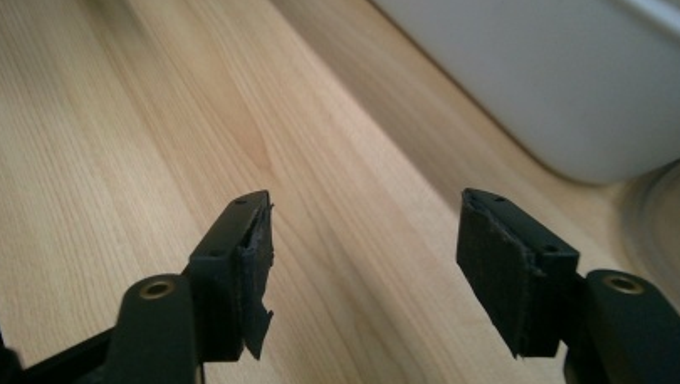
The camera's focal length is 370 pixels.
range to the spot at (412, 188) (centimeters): 16.1
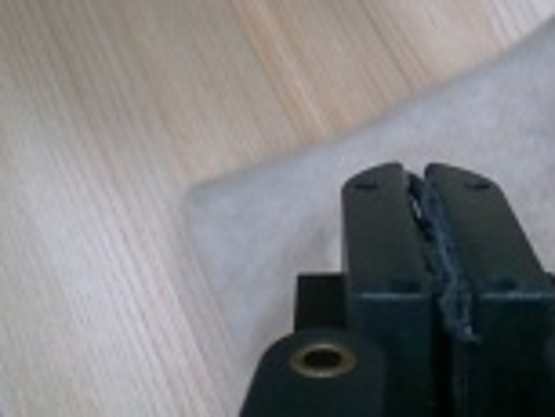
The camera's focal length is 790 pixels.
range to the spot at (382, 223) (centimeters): 8.0
